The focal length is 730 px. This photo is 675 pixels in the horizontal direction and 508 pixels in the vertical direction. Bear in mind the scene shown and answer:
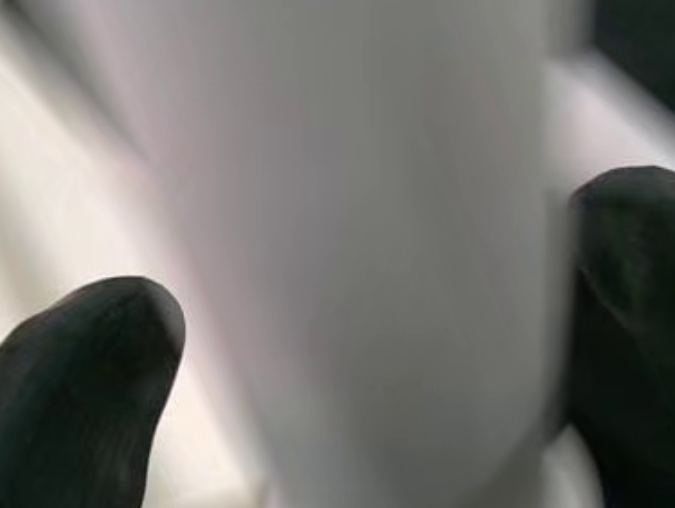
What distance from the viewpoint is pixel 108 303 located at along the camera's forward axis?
86 millimetres

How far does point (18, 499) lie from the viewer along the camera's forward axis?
2.51 inches

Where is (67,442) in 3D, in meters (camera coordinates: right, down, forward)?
(-0.027, 0.019, 0.072)

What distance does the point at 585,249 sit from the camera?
8.1cm

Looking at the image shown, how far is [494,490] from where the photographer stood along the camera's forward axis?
8.9 cm

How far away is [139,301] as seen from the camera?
0.085 meters

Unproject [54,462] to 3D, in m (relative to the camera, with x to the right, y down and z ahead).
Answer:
(-0.027, 0.020, 0.070)

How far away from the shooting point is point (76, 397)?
0.074m

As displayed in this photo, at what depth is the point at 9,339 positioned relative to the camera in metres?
0.084

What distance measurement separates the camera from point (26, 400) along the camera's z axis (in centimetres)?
6.6

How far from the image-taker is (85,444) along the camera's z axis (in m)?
0.076

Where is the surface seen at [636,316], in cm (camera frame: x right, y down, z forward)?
(3.1, 0.6, 7.7)
